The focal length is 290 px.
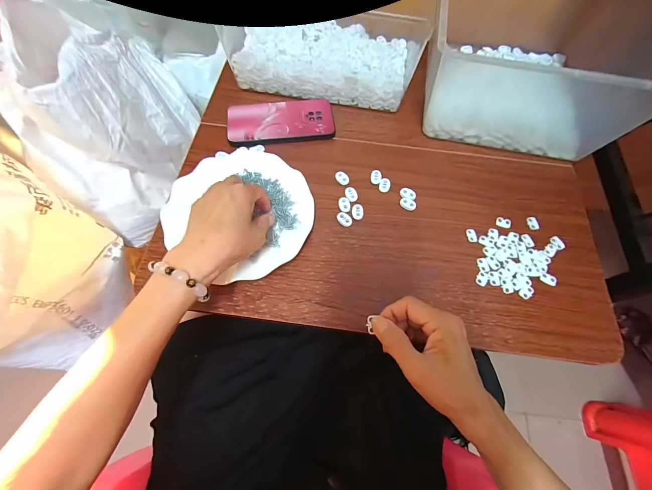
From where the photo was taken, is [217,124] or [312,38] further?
[312,38]

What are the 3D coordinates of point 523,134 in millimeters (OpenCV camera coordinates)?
(298, -166, 440)

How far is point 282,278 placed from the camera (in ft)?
1.21

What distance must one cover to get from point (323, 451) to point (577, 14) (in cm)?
78.8

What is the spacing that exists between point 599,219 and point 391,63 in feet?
1.44

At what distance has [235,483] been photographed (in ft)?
1.15

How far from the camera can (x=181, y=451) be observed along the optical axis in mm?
358

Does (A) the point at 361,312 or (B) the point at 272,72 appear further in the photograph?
(B) the point at 272,72

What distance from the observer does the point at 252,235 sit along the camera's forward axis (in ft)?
1.01

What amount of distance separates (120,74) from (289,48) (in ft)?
1.16

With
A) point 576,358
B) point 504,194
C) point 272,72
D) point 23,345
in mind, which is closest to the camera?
point 576,358

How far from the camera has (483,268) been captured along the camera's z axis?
374 mm

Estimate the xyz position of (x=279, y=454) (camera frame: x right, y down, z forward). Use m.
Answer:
(-0.062, 0.281, 0.392)

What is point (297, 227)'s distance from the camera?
1.236 feet

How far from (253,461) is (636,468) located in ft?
2.80

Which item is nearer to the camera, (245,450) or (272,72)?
(245,450)

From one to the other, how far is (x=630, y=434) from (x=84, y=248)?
4.418 ft

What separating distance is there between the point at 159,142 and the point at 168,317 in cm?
54.2

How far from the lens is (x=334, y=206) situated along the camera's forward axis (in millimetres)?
404

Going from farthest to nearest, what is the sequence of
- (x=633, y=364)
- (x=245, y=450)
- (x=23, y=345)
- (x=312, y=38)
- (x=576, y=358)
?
(x=633, y=364)
(x=23, y=345)
(x=312, y=38)
(x=245, y=450)
(x=576, y=358)

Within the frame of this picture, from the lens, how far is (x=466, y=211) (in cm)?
40.7

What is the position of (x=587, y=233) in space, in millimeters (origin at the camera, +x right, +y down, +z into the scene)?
(352, -16, 393)

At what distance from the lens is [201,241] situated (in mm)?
277
